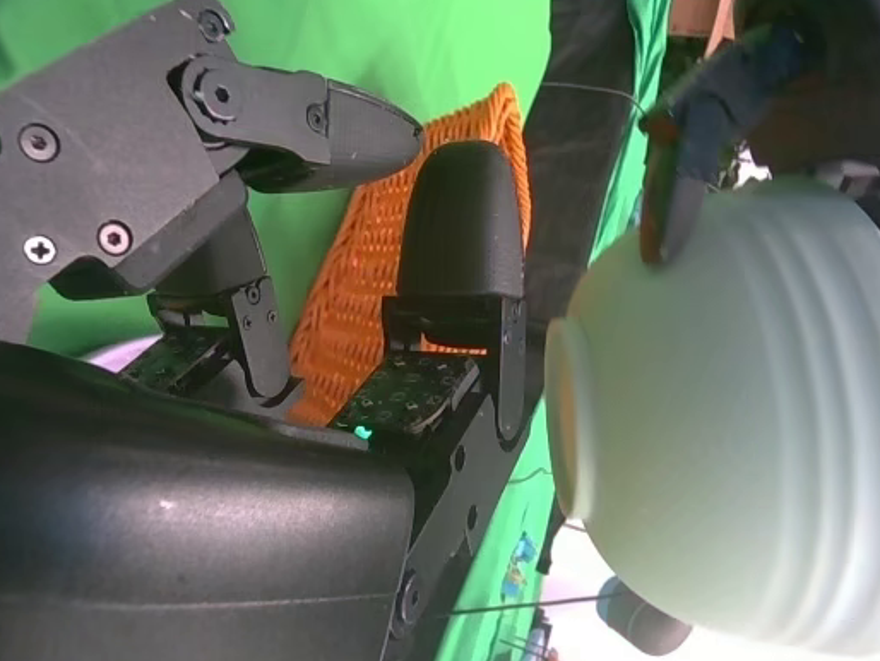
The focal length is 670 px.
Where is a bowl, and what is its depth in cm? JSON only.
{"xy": [742, 422], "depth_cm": 20.6}
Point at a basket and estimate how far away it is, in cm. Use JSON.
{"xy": [384, 249], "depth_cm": 38.1}
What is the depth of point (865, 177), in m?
0.228
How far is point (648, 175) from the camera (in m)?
0.240
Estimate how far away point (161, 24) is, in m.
0.077
